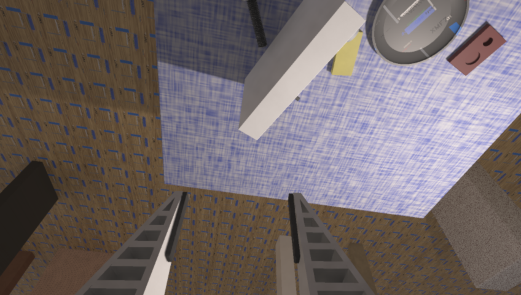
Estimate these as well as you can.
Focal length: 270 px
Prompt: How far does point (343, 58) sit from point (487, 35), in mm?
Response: ~223 millimetres

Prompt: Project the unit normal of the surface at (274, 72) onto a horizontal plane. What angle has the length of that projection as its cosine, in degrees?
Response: ~0 degrees

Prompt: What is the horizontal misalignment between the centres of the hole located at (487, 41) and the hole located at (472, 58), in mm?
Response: ~29 millimetres

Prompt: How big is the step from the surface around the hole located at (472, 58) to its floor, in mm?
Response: ~4 millimetres

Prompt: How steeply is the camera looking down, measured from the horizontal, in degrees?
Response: ~51 degrees

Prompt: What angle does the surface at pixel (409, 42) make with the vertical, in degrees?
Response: ~90 degrees

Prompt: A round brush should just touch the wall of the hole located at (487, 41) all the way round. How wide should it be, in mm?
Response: ~14 millimetres

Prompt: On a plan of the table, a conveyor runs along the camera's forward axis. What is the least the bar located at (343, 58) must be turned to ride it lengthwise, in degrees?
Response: ~1 degree

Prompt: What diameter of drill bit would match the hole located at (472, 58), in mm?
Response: ~23 millimetres

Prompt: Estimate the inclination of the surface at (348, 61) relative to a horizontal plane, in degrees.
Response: ~0 degrees

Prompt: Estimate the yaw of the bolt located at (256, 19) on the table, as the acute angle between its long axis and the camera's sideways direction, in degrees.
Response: ~76 degrees

